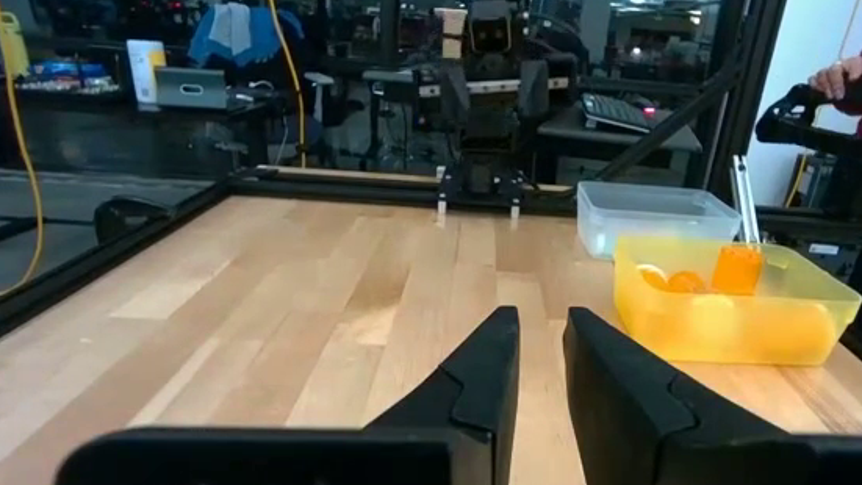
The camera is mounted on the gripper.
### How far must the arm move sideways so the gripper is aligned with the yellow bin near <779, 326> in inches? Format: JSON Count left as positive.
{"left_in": -8.7}

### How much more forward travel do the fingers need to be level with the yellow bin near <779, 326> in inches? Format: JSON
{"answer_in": 10.6}

